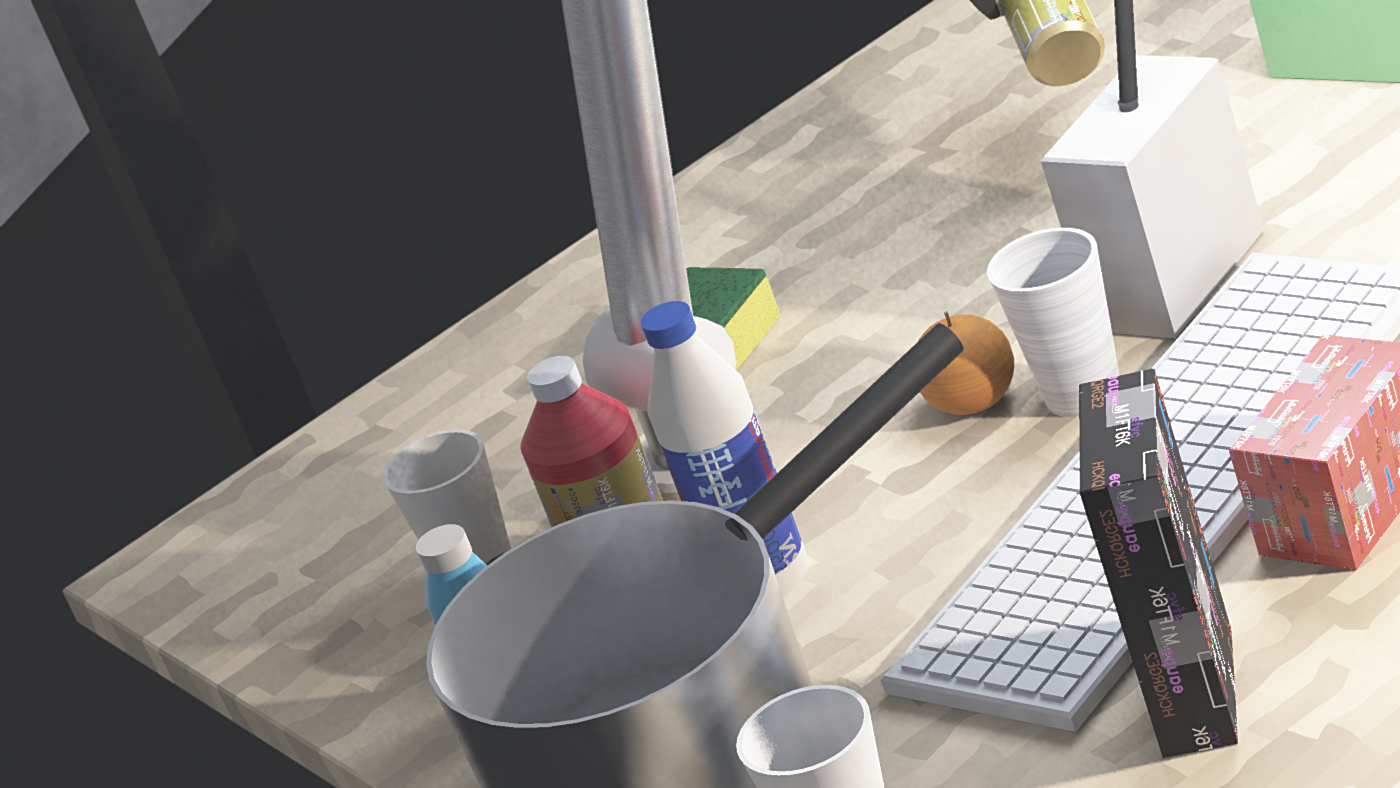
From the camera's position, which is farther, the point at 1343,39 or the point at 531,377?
the point at 1343,39

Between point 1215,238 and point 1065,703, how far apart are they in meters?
0.434

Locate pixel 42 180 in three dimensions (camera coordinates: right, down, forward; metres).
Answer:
(-0.938, -0.305, 5.372)

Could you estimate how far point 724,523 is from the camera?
2.128 metres

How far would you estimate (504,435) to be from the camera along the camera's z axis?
250.1 cm

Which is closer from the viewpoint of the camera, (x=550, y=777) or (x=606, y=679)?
(x=550, y=777)

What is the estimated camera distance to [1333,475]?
206.0 cm

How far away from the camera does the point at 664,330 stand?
2.163 metres

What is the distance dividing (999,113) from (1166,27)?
140mm

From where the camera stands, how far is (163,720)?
4101 millimetres

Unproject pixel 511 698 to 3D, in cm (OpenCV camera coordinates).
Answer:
(-10.9, 17.6, 217.7)

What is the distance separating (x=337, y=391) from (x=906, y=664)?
2540 mm

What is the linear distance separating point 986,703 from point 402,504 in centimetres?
43.0

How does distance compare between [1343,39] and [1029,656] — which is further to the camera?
[1343,39]

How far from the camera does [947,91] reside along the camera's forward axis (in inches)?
106.74

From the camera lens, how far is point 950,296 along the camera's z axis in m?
2.472

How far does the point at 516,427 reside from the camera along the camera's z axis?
2.505 meters
